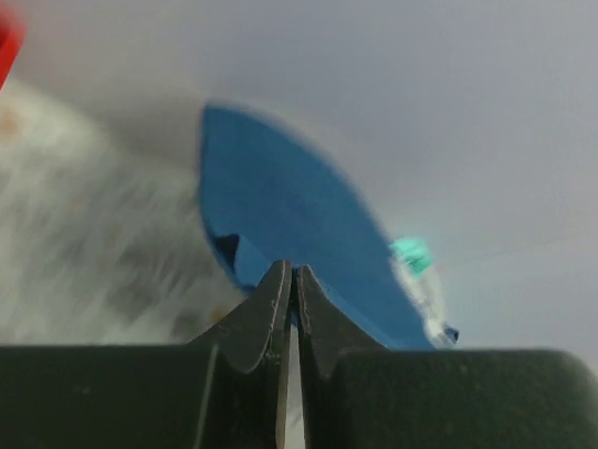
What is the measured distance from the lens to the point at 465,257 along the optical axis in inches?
38.31

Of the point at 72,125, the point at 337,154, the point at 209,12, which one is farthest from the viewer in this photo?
the point at 337,154

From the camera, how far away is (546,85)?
0.514 m

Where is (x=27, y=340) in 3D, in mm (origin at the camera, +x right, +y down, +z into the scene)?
(-264, 112, 415)

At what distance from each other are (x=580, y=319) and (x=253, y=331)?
927 millimetres

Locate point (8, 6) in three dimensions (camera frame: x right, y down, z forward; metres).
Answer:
(-0.281, -0.211, 0.409)

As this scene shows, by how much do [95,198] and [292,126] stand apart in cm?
26.2

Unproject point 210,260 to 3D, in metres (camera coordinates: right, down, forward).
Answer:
(-0.129, 0.052, 0.631)

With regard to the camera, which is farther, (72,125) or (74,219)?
(72,125)

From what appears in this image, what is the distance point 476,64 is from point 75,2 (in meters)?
0.424

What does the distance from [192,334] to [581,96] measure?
0.577 m

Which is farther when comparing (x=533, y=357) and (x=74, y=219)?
(x=74, y=219)

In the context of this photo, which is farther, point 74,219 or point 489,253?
point 489,253

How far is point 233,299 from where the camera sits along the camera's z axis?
2.116 ft

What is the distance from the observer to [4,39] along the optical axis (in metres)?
0.410

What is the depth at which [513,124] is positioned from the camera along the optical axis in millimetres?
576

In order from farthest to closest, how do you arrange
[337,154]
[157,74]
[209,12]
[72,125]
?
1. [337,154]
2. [72,125]
3. [157,74]
4. [209,12]

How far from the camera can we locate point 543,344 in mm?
844

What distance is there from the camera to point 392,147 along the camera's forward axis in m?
0.619

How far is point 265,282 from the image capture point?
0.121m

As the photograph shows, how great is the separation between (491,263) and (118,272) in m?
0.782

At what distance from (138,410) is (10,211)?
0.498 metres

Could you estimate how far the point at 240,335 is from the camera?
0.084 metres
